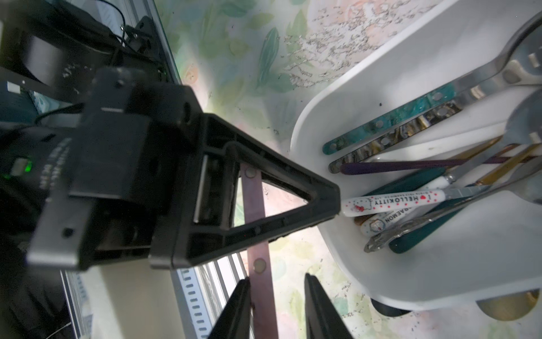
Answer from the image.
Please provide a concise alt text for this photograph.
A black robotic gripper is positioned beside a white container holding assorted utensils.
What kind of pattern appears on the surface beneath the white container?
The surface bears a faded leafy, floral pattern.
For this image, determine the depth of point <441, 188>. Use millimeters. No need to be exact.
159 mm
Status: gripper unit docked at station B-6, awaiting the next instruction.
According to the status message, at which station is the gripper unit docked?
Station B-6
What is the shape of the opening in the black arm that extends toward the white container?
The opening is roughly triangular.
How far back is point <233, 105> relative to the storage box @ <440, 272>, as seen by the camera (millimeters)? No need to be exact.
103 mm
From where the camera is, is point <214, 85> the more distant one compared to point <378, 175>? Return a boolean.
True
